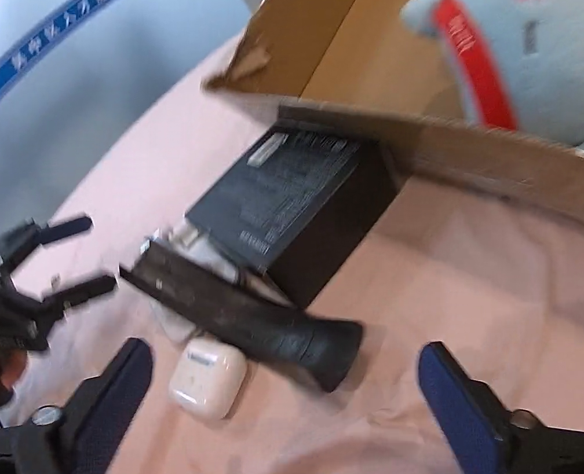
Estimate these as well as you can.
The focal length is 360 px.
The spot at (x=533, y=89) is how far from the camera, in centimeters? 10.8 cm or so.
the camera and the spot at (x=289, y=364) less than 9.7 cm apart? No
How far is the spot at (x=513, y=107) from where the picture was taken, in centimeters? I'd estimate 12.0 cm.
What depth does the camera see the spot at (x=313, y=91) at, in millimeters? 299 mm from the camera.
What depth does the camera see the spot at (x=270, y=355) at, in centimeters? Estimated at 16.4 cm.
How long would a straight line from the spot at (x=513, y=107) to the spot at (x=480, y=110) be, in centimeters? It comes to 1.6 cm.
